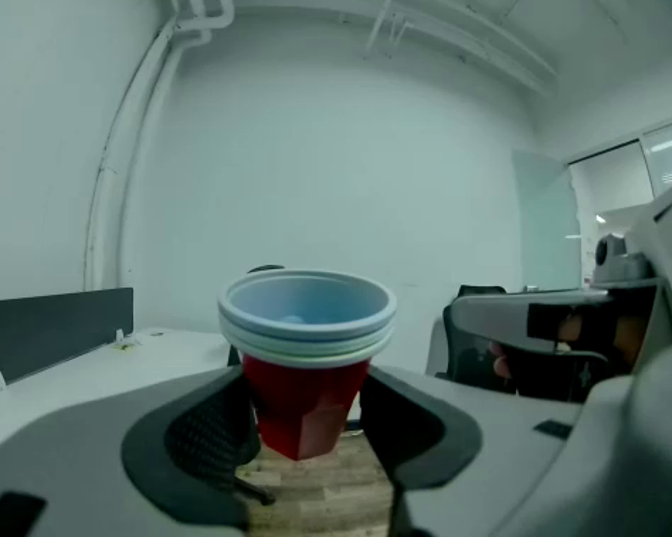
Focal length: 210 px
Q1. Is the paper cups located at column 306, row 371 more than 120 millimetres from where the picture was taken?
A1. Nope.

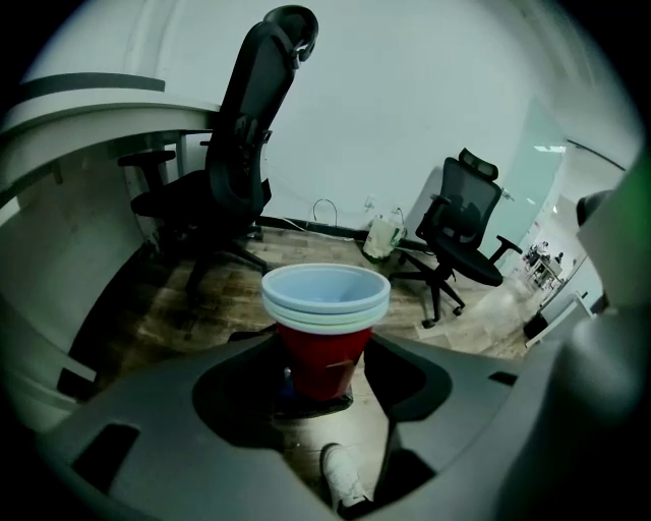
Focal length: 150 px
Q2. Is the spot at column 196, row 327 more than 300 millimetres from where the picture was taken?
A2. Yep.

